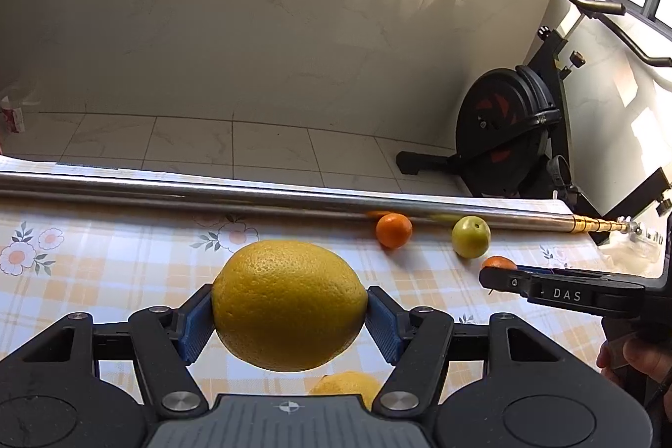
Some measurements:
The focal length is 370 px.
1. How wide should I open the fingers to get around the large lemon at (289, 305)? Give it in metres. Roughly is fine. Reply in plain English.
The large lemon at (289, 305) has a width of 0.06 m.
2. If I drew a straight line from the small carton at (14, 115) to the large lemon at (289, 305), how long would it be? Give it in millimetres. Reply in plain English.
From the small carton at (14, 115) to the large lemon at (289, 305) it is 1409 mm.
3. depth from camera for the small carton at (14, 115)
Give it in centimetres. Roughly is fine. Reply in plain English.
The estimated depth of the small carton at (14, 115) from the camera is 104 cm.
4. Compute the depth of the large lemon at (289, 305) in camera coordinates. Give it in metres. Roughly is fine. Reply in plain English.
The camera sees the large lemon at (289, 305) at a depth of 0.12 m.
